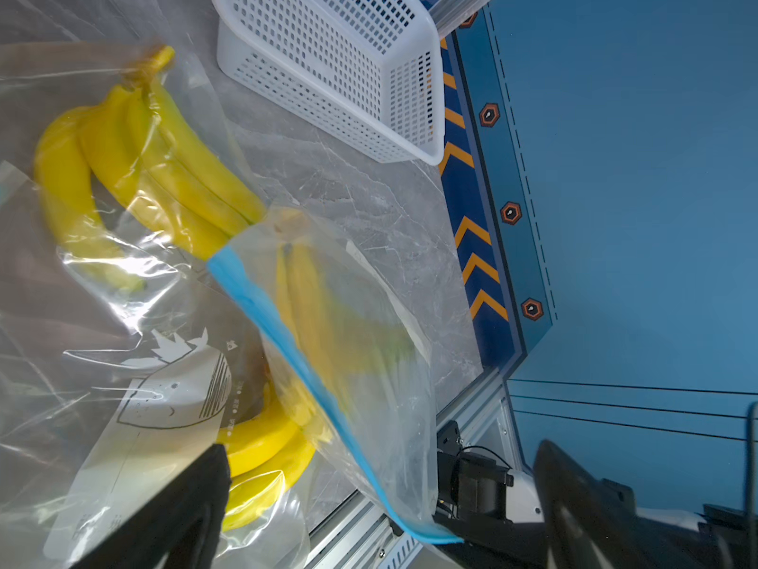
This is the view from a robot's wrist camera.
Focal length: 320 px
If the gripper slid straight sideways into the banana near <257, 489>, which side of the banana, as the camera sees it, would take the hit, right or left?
Right.
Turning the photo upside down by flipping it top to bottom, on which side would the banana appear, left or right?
Left.
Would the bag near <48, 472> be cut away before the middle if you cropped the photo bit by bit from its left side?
Yes.
